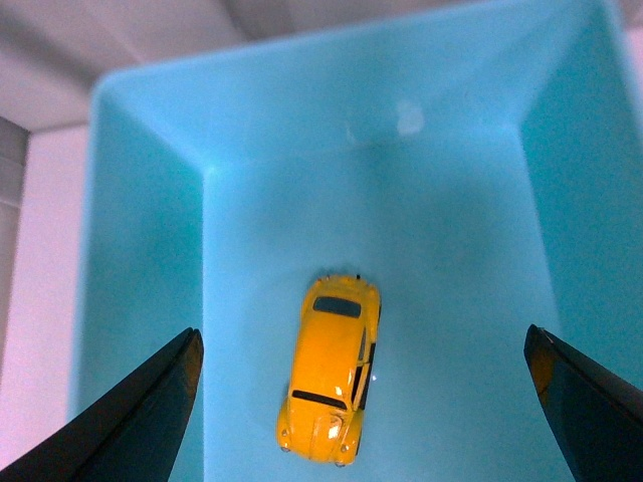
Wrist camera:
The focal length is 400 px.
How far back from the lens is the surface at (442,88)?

approximately 22.1 cm

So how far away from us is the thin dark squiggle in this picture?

not visible

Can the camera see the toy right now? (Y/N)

Y

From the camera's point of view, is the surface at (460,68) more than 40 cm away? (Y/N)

N

